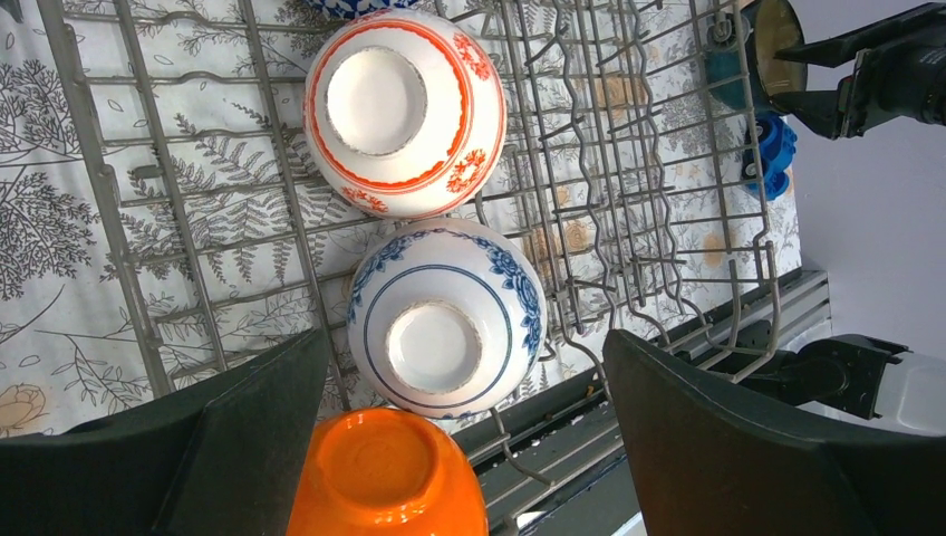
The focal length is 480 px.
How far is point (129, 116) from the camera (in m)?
0.23
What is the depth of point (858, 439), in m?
0.06
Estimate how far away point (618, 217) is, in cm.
44.2
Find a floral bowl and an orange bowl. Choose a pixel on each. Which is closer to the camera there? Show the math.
Floral bowl: at (447, 321), depth: about 23.0 cm
Orange bowl: at (388, 482), depth: about 20.3 cm
Comparison: 20.3 < 23.0
Closer to the camera: orange bowl
